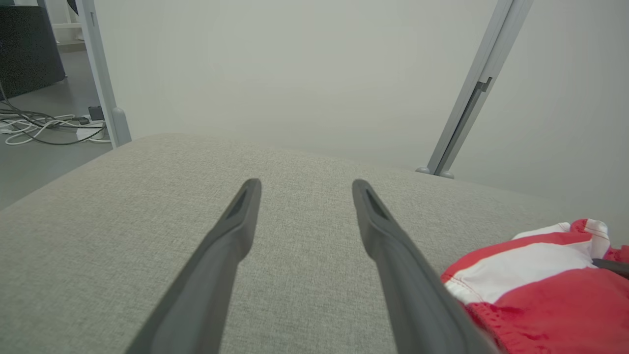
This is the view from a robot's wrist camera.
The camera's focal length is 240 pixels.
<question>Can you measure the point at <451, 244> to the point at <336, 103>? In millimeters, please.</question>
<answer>473 mm</answer>
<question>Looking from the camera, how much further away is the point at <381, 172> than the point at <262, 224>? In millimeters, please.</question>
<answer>139 mm</answer>
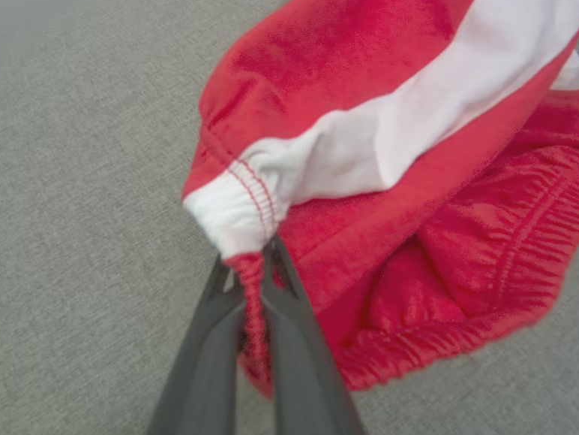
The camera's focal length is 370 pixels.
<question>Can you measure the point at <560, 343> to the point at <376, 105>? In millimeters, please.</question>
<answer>112 mm</answer>
